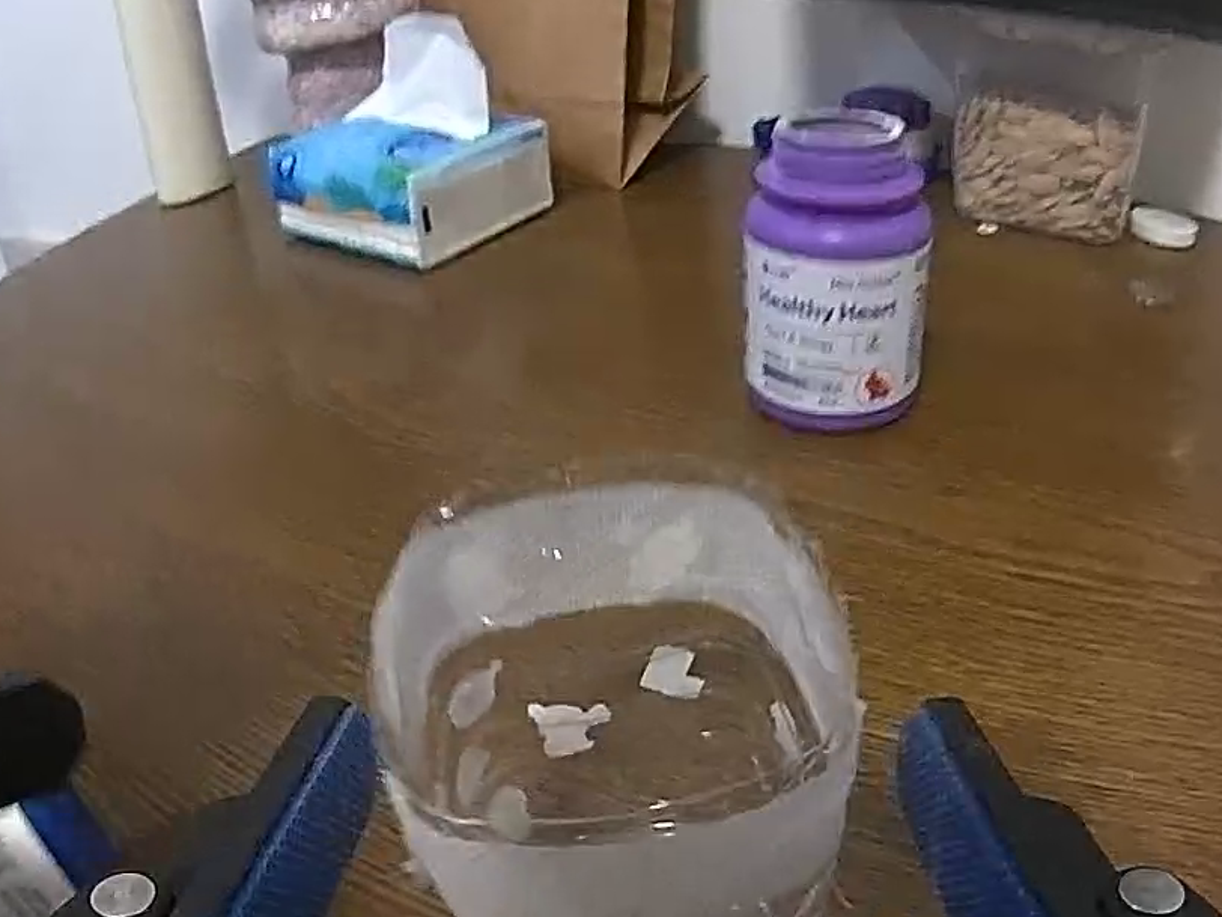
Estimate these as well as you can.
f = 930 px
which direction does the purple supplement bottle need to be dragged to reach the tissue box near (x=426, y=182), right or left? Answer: left
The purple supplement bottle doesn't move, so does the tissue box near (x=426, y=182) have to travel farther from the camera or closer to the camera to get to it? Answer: closer
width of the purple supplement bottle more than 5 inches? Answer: no
